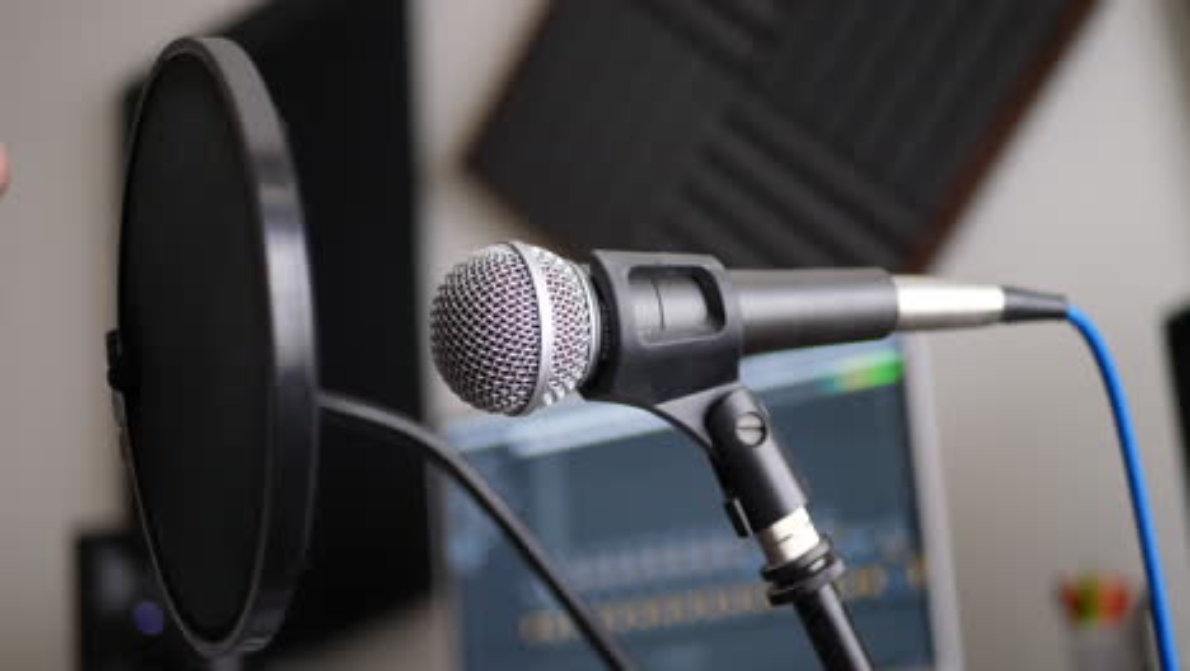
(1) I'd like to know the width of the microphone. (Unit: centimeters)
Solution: Approx. 4.3 centimeters.
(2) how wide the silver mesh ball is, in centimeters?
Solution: Approx. 5.1 centimeters.
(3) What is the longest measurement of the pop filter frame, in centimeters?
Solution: Approx. 14.9 centimeters.
